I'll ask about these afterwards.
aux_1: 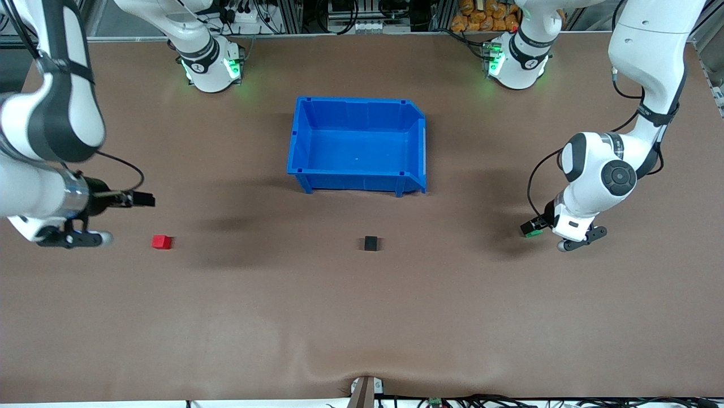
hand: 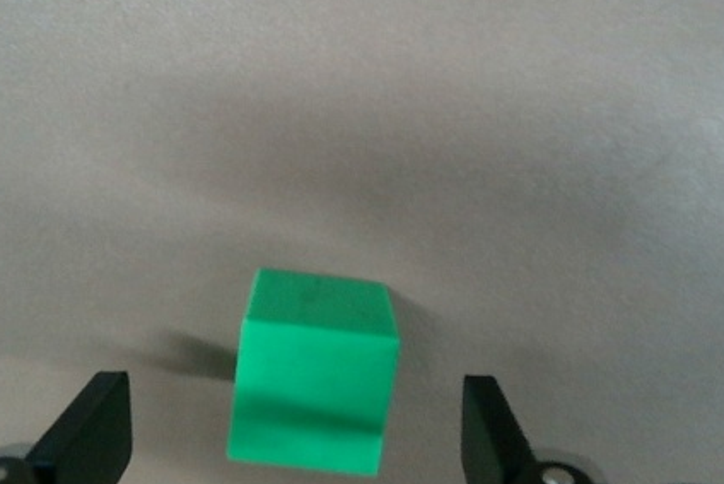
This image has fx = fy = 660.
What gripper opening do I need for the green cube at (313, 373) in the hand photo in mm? 33
